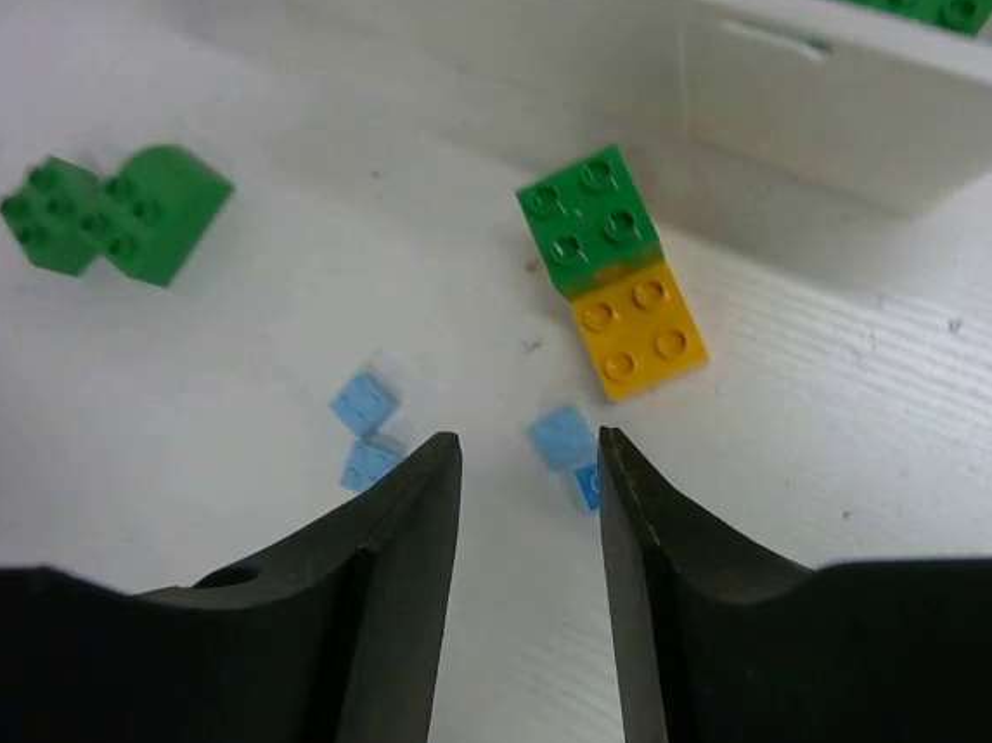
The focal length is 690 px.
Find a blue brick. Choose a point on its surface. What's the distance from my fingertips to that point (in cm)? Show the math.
Where the fingertips would meet: pixel (528, 445), depth ~ 14.9 cm
Blue brick: pixel (561, 437), depth ~ 21.4 cm
Forward = object depth - fingertip depth = 21.4 - 14.9 = 6.5 cm
Right of the fingertips ~ 0.8 cm
Down from the fingertips ~ 0.6 cm
Distance = sqrt(forward**2 + right**2 + down**2) = sqrt(6.5**2 + 0.8**2 + 0.6**2) = 6.6 cm
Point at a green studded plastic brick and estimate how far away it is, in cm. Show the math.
Location: (589, 220)
Opposite edges: (564, 169), (614, 279)
Span in the image = sqrt((614 - 564)**2 + (279 - 169)**2) = 121 px
Physical span ~ 3.4 cm
Depth = focal length * physical span / span in the image = 690 * 3.4 / 121 = 19.4 cm
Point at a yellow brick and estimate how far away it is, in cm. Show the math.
Location: (643, 338)
Opposite edges: (616, 283), (661, 380)
Span in the image = sqrt((661 - 616)**2 + (380 - 283)**2) = 107 px
Physical span ~ 3.1 cm
Depth = focal length * physical span / span in the image = 690 * 3.1 / 107 = 20.0 cm
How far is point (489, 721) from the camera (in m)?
0.216
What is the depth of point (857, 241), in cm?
20.7
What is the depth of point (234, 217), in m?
0.259
